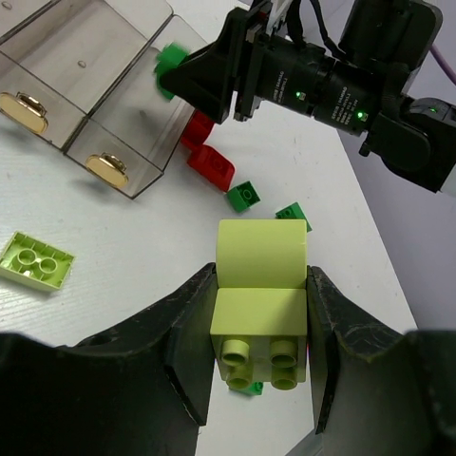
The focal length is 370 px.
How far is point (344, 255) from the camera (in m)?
0.642
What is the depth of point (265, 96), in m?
0.342
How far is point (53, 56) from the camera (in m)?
0.384
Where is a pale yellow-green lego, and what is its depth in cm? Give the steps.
Pixel: (259, 317)
Opposite edges: (258, 220), (258, 381)
Size in pixels = 381 − 220 = 161 px
Actual size ≈ 5.7 cm
Depth = focal length × actual size / size in pixels = 370 × 5.7 / 161 = 13.1 cm
